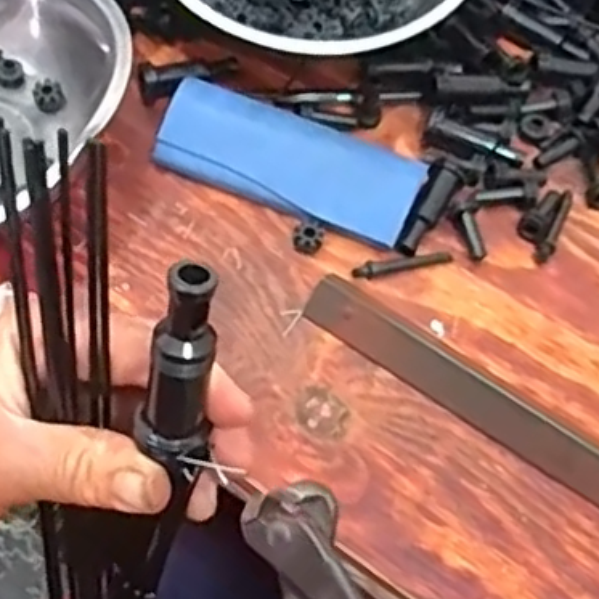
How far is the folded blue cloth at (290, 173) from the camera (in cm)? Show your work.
Opposite edges: (164, 115), (413, 206)
Physical size ≈ 16.4 cm
Size in the image = √((413 − 164)² + (206 − 115)²) = 265 px
Focal length ≈ 910 px
Depth = focal length × physical size ÷ size in the image = 910 × 16.4 ÷ 265 = 56.3 cm
